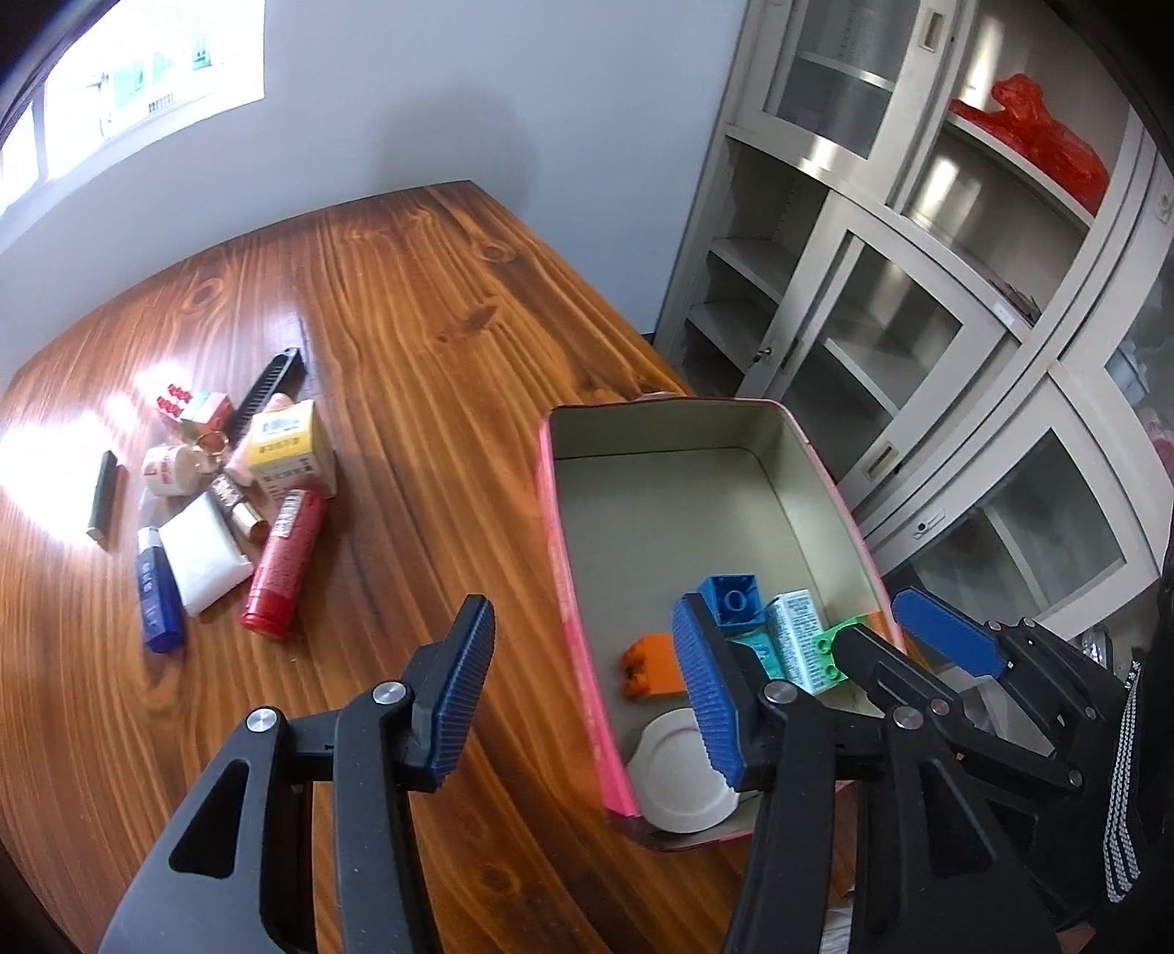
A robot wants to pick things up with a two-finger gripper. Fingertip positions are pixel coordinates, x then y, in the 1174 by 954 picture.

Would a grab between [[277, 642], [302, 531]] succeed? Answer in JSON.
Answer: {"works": false, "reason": "finger_hits_object"}

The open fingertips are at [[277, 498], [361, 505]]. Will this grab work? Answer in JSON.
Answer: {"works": false, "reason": "blocked"}

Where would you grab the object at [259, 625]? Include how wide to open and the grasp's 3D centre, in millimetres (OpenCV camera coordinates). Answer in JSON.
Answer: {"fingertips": [[248, 561], [335, 608]], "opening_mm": 73, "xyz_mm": [-172, 55, 222]}

